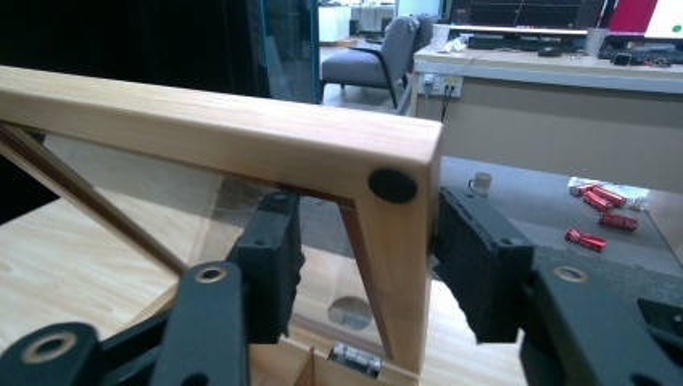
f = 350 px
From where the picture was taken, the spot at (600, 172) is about 4.4 feet away.
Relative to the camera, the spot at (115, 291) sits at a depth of 1.4 feet.
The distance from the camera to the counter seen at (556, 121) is 4.3 feet.
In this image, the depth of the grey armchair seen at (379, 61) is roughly 9.6 feet.
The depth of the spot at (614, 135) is 4.2 feet.
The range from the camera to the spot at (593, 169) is 4.5 feet.
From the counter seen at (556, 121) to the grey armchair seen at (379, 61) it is 6.2 feet.
